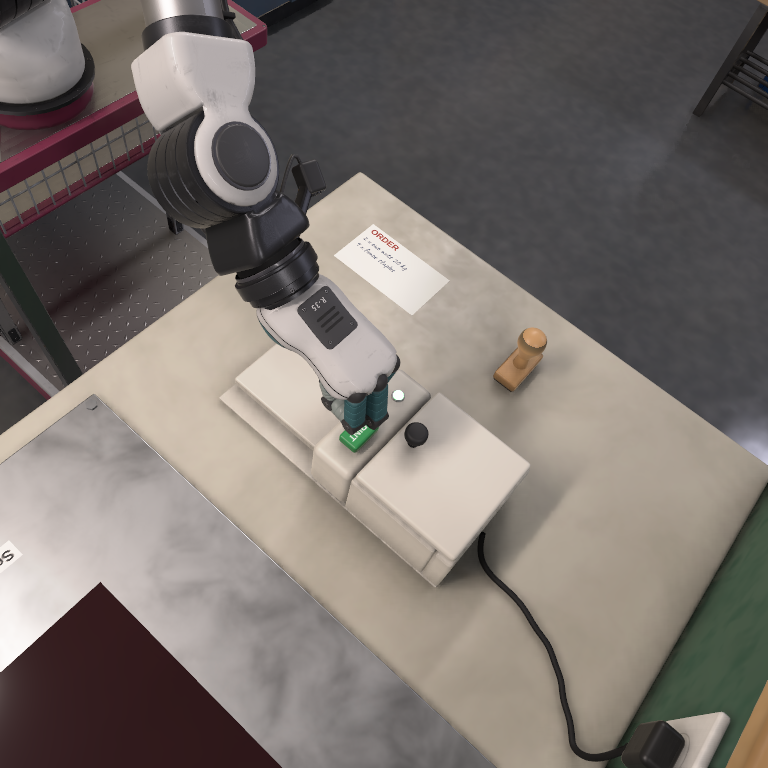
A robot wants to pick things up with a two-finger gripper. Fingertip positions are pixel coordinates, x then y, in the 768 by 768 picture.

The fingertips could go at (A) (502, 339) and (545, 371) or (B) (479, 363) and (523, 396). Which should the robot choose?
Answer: A

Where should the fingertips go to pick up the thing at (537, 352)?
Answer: [[509, 335], [547, 363]]

